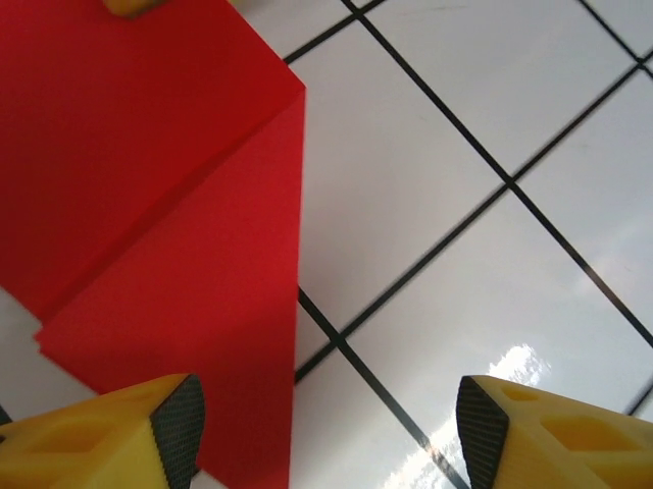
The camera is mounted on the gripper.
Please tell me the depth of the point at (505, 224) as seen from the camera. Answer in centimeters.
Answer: 16.8 centimeters
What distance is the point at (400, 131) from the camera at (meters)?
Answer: 0.170 meters
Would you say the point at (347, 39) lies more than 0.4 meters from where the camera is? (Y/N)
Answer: N
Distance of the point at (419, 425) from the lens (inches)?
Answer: 5.8 inches
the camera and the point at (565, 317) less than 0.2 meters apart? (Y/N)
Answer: Y
